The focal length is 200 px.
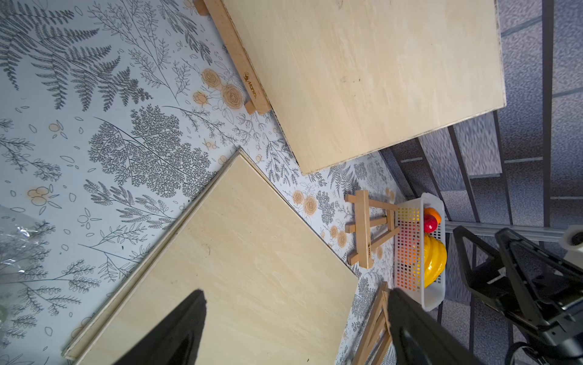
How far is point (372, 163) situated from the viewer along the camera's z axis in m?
0.671

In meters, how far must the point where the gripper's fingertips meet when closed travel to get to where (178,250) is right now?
0.237

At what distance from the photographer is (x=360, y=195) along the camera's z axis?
541mm

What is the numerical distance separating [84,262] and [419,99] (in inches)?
17.52

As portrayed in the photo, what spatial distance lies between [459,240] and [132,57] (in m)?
0.515

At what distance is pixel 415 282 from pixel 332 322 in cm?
35.2

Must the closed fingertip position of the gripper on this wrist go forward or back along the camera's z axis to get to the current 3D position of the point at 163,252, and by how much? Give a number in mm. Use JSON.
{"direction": "forward", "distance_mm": 166}

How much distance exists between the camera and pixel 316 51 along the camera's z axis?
0.286 m

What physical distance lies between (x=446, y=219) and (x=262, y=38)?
100.0cm

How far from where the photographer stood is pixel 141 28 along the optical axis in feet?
0.892

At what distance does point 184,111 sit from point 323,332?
0.486 m

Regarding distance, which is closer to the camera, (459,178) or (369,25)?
(369,25)

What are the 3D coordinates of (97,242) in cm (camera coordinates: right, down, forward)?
(-22.5, 6.5, 23.3)

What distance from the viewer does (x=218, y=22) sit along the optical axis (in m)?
0.303

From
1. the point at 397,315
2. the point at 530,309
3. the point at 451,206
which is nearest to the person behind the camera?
the point at 397,315

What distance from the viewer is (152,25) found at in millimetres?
282

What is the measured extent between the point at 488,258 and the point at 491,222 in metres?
0.692

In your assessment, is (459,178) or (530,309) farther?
(459,178)

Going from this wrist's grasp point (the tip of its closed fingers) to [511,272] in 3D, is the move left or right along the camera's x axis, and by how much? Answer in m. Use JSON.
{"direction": "right", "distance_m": 0.219}

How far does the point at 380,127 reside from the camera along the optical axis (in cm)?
30.9

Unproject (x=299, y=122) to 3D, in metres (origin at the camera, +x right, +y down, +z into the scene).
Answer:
(0.008, -0.091, 0.341)

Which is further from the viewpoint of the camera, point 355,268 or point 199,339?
point 355,268

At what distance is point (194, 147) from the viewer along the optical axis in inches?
12.14

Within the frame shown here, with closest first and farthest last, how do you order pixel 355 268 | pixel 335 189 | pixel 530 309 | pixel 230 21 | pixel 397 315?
pixel 397 315
pixel 530 309
pixel 230 21
pixel 335 189
pixel 355 268

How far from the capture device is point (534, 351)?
206 mm

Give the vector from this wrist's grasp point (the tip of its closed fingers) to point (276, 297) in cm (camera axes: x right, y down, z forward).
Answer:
(-3.3, 14.5, 27.5)

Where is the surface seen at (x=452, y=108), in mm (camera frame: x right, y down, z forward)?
(209, -90, 272)
